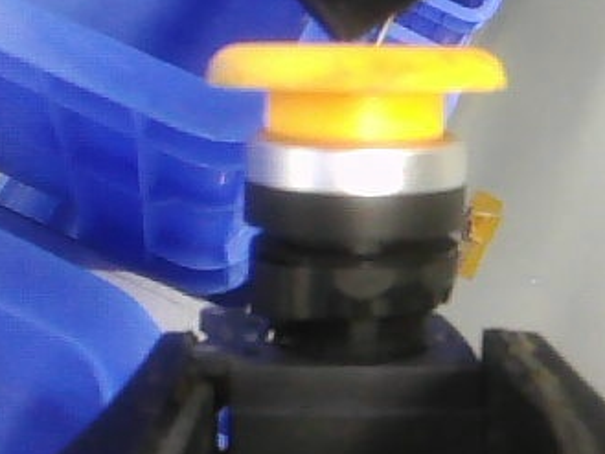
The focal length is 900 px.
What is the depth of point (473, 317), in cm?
121.0
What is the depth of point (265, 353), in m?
0.113
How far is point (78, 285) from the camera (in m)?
0.193
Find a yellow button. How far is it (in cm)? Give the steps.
Pixel: (337, 92)
Edge pixels: (355, 142), (357, 45)
Size in the image = √((357 − 355)² + (142 − 45)²) = 97 px
Real size ≈ 1.2 cm
Distance = focal length × real size / size in the image = 900 × 1.2 / 97 = 11.1 cm
